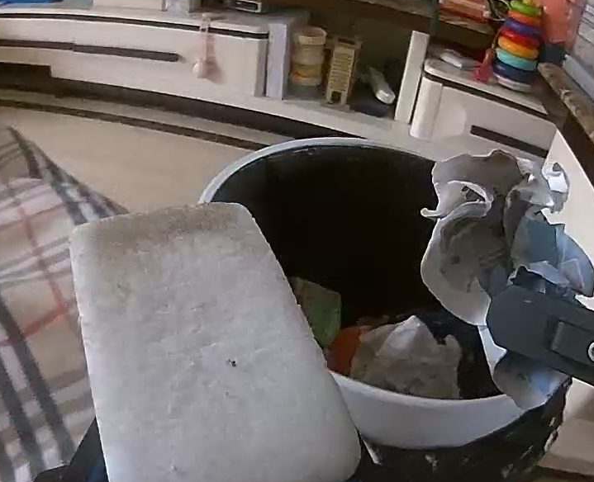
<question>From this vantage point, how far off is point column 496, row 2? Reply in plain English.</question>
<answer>About 119 cm from the camera.</answer>
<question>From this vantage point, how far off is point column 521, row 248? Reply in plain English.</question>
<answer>Close to 15 cm.</answer>
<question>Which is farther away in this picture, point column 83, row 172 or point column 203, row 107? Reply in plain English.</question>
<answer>My answer is point column 203, row 107.</answer>
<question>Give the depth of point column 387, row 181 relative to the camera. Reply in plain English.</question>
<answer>33 cm, roughly.</answer>
